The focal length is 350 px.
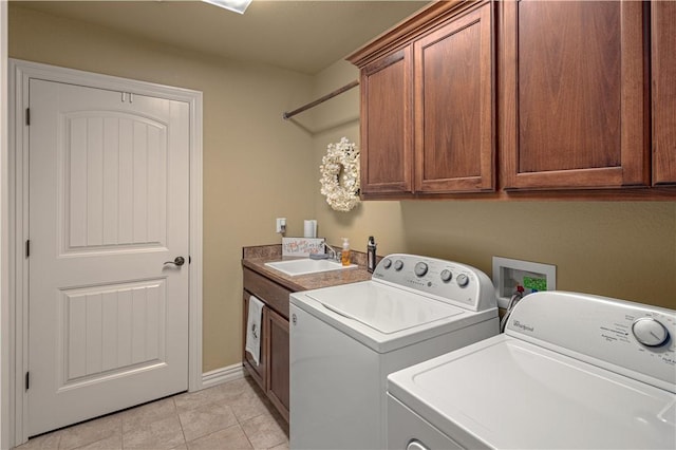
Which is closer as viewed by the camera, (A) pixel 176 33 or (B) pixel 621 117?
(B) pixel 621 117

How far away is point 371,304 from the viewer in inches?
59.1

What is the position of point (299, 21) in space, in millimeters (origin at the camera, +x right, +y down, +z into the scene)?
(-227, -1199, 2080)

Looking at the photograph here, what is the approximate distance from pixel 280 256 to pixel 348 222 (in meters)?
0.63

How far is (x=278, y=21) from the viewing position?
2.08 m

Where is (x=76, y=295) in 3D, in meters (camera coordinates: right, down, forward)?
(-1.60, 0.43, 2.15)

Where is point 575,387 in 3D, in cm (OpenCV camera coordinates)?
(60, 41, 89)

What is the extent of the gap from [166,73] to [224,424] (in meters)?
2.29

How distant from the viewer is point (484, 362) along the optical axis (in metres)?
1.01

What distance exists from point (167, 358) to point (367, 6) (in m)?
2.54

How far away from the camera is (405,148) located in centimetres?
156

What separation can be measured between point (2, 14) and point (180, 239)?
5.40 feet

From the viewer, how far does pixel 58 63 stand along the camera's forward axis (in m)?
2.04

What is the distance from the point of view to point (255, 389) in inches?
100

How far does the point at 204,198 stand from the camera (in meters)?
2.52

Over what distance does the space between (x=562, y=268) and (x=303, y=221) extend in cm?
199

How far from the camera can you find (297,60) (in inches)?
104

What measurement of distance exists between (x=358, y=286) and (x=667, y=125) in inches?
51.6

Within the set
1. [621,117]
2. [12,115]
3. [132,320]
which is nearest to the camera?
[621,117]

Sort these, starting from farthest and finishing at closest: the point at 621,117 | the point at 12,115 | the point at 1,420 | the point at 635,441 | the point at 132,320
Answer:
the point at 132,320 → the point at 12,115 → the point at 1,420 → the point at 621,117 → the point at 635,441

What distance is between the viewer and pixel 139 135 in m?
2.28

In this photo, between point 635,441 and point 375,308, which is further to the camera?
point 375,308

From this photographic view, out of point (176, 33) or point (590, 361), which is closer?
point (590, 361)
